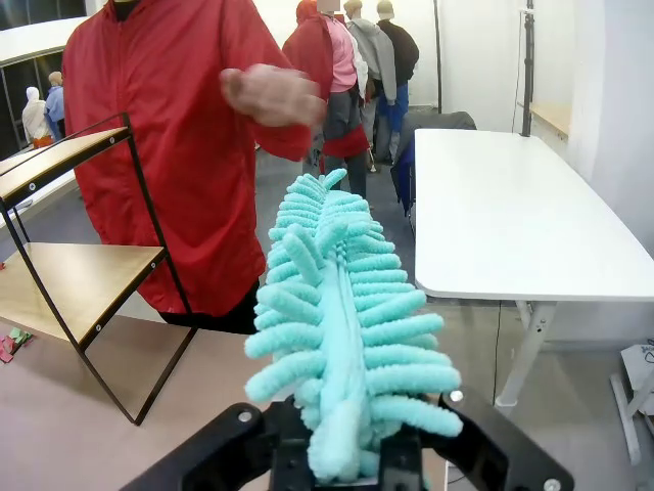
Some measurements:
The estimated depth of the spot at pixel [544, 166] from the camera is 109.9 centimeters.
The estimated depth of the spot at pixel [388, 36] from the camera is 281.0 centimeters.
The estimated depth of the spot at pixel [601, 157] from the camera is 106.0 centimeters.
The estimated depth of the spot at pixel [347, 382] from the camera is 9.2 centimeters.
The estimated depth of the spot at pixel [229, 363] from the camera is 51.7 centimeters.
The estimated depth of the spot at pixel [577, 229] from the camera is 74.2 centimeters.
